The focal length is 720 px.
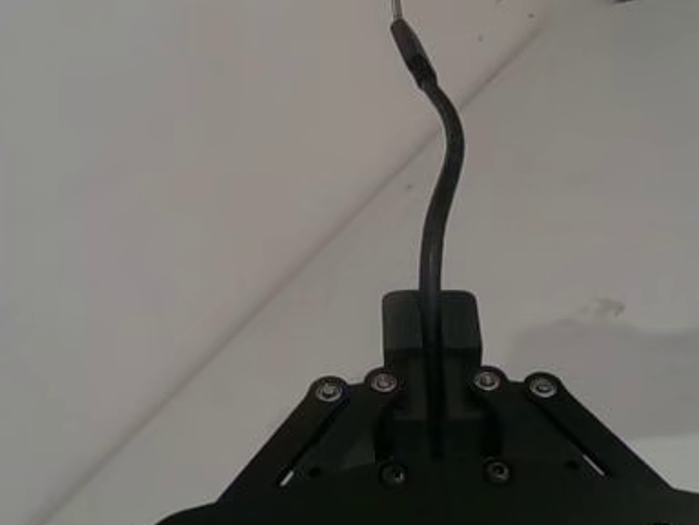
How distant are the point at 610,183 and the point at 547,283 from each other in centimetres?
15.1

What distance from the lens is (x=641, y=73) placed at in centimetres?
79.4

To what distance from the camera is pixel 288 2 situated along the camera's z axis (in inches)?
24.83

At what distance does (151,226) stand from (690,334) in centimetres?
36.8

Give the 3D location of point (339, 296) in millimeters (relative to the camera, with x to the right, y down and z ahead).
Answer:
(-7, 28, 596)

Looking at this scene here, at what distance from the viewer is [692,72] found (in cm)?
74.8

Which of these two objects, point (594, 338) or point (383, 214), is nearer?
point (594, 338)

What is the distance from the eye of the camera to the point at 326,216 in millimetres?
672

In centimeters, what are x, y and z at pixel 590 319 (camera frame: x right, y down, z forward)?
(15.3, 3.6, 44.5)

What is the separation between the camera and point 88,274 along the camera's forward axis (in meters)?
0.494

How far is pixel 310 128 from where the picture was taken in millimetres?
655

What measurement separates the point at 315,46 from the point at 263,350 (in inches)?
11.27

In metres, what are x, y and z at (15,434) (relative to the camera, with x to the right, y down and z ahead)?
(-0.211, 0.109, 0.475)

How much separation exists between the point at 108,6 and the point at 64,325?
8.70 inches

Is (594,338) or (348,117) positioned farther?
(348,117)

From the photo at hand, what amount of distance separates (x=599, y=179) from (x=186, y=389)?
382 millimetres

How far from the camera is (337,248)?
2.196ft

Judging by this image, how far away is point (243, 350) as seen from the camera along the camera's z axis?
57.0 cm

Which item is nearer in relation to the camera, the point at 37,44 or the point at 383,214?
the point at 37,44

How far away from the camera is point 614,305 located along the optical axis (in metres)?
0.450

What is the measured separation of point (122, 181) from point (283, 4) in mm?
228
